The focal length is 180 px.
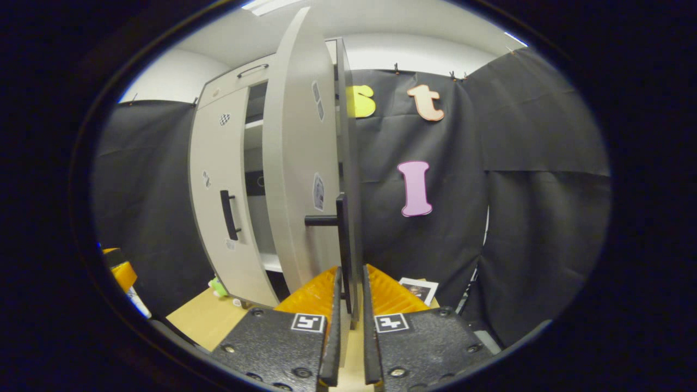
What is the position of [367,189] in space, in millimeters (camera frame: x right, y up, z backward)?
(41, 28, -404)

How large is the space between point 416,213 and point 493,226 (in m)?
0.24

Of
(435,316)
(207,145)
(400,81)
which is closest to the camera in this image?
(435,316)

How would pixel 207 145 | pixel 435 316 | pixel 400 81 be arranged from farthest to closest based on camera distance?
pixel 400 81 → pixel 207 145 → pixel 435 316

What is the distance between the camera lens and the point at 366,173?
15.72 inches

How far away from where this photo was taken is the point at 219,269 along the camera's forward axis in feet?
0.67

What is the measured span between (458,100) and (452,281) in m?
0.62

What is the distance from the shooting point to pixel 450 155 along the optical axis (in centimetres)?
36.9

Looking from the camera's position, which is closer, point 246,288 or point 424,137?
point 246,288

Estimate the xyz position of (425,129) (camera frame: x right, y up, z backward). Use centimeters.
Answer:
(18.3, 19.4, -36.4)

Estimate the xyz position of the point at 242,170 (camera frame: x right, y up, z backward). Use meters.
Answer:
(-0.121, 0.038, -0.169)

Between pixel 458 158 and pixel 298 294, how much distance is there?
453 mm

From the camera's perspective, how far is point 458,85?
326 millimetres

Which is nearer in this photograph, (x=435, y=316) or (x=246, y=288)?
(x=435, y=316)

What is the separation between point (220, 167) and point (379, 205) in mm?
337

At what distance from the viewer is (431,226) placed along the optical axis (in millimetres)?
408

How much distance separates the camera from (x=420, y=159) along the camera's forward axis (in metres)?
0.38

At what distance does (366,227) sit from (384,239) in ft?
0.20

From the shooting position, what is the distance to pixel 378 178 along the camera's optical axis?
39.7cm

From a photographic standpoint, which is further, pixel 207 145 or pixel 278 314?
pixel 207 145

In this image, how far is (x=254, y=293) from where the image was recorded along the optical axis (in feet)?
0.67

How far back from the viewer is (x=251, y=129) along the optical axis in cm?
16.5

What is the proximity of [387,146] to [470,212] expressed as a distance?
0.966 ft
